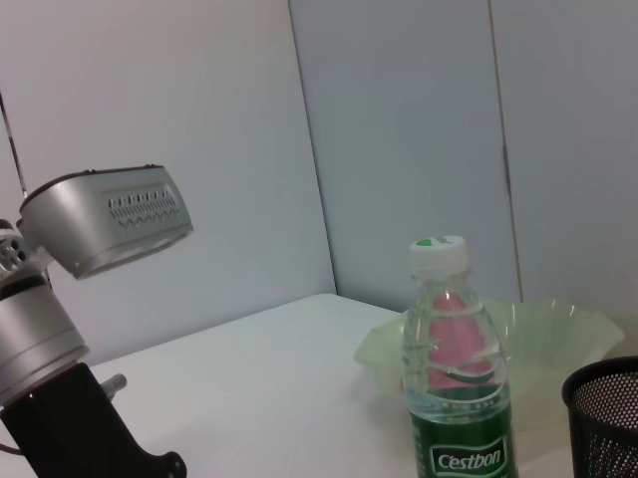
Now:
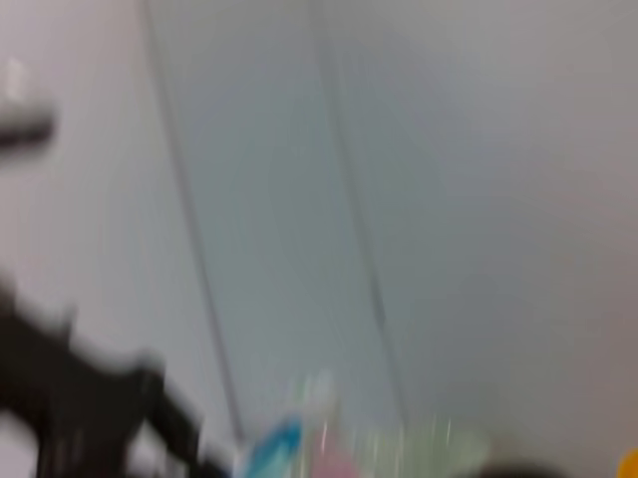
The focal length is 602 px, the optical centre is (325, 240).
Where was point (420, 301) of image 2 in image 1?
[558, 182]
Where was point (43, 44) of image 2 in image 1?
out of view
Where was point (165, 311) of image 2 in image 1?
[270, 170]
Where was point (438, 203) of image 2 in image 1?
[603, 64]
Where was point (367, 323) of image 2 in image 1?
[488, 202]
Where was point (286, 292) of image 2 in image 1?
[398, 161]
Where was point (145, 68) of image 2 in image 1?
out of view
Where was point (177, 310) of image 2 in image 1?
[282, 170]
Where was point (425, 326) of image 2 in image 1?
[559, 211]
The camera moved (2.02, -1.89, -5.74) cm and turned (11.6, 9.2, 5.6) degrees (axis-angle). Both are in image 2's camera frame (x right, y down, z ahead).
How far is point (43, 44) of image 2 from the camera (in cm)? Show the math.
Same point in image 1: out of view, so can't triangulate
Estimated depth: about 86.7 cm
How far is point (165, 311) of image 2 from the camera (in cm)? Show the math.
Same point in image 1: (270, 170)
Lens distortion: small
Corrected for the turn = (270, 170) rotated by (-11.6, -9.2, -5.6) degrees = (169, 303)
Disparity in y = 303 - 311 = -8 px, too small to triangulate
Estimated depth: about 96.0 cm
